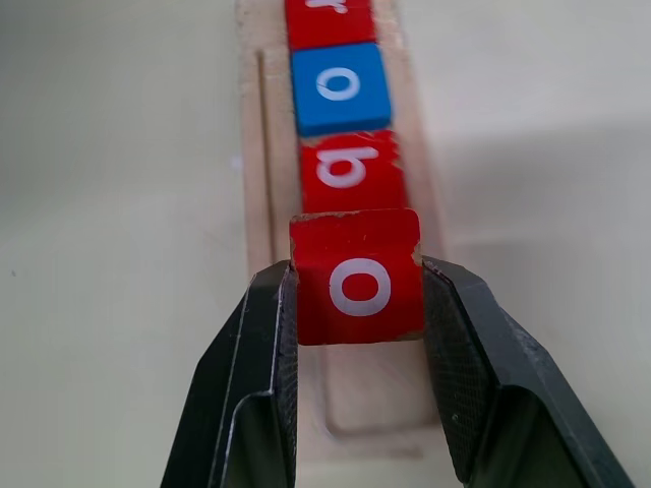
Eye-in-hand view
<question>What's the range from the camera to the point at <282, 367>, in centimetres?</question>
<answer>6.5</answer>
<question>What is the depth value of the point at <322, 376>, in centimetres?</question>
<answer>11.7</answer>
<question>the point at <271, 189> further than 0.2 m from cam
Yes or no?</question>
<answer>no</answer>
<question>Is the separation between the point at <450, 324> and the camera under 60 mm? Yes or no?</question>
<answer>no</answer>
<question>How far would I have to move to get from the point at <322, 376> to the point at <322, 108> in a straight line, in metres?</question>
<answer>0.087</answer>
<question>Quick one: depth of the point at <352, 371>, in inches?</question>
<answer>4.6</answer>
